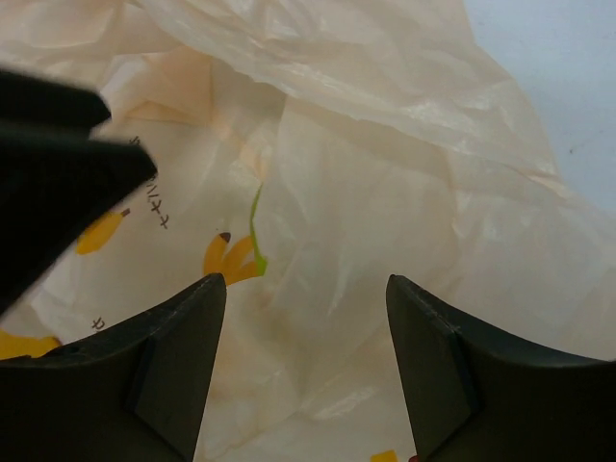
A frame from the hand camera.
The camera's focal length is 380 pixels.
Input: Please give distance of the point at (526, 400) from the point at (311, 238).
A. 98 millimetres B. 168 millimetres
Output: B
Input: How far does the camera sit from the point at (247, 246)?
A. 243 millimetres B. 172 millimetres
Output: A
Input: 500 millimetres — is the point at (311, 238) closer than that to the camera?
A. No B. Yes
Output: B
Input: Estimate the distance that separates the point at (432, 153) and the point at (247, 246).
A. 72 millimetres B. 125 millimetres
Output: B
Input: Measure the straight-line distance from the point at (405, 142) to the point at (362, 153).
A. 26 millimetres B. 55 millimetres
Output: A
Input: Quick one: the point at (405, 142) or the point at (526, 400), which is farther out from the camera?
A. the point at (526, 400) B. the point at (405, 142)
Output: B
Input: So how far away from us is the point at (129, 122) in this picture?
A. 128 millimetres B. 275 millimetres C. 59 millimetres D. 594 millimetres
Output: B
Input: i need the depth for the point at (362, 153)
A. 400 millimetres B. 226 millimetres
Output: B
